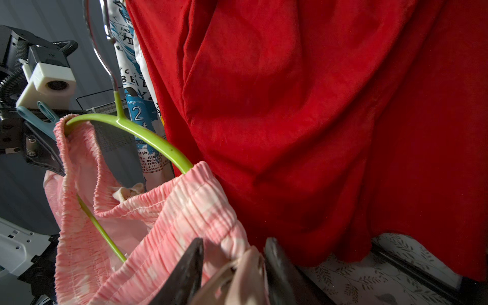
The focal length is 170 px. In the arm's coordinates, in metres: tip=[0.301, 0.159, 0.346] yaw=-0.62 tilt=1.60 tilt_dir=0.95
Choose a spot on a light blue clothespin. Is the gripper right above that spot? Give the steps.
Light blue clothespin: at (44, 126)
Spot straight below the gripper: (237, 247)
Offset right in the image ≈ -0.243 m
Offset up in the image ≈ 0.145 m
Image right, in the arm's axes = (cos(yaw), sin(yaw)) = (cos(-0.62), sin(-0.62)) = (0.814, -0.581)
Image up, in the arm's axes = (-sin(yaw), cos(yaw)) = (0.581, 0.814)
Move = offset right × image right + offset up × image up = -0.243 × (0.814, -0.581) + 0.145 × (0.581, 0.814) = (-0.114, 0.259) m
Goal = tip + move = (0.301, 0.159) + (-0.114, 0.259) = (0.187, 0.418) m
Length of the move = √((-0.114)² + 0.259²) = 0.283 m
Lined up (within 0.02 m)? 0.283 ≥ 0.02, so no
